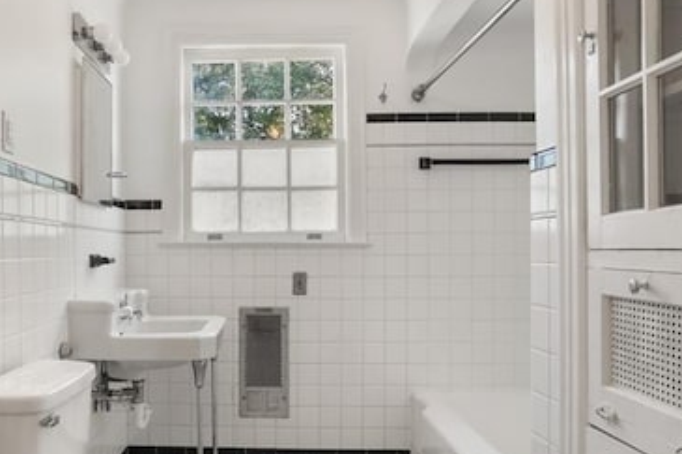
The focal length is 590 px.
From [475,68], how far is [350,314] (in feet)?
4.75

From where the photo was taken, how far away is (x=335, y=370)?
10.0 feet

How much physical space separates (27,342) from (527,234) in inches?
98.2

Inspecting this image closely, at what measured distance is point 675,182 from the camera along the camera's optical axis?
47.7 inches

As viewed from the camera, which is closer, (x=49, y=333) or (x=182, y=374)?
(x=49, y=333)

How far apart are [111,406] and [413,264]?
1.67m

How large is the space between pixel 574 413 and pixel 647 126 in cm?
64

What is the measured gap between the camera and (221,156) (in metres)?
3.17

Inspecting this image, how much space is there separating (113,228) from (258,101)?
41.6 inches

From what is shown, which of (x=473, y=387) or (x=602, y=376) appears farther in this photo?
(x=473, y=387)

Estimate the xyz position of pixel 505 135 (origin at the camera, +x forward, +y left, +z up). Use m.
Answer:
(3.29, -0.84, 0.47)

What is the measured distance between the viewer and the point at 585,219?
142 cm

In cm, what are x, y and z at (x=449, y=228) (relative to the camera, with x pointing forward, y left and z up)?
(320, -55, -2)

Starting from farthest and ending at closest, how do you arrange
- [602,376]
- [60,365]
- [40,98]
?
[40,98], [60,365], [602,376]

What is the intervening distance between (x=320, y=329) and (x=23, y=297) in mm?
1655

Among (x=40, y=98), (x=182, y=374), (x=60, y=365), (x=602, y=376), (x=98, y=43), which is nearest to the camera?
(x=602, y=376)

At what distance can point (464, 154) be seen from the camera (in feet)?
10.6

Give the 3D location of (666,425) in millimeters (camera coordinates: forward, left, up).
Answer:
(1138, -588, -367)

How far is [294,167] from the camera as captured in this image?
126 inches

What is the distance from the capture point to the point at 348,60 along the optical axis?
127 inches

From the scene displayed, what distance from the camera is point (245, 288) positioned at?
3.04 m

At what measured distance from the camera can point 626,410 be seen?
49.3 inches
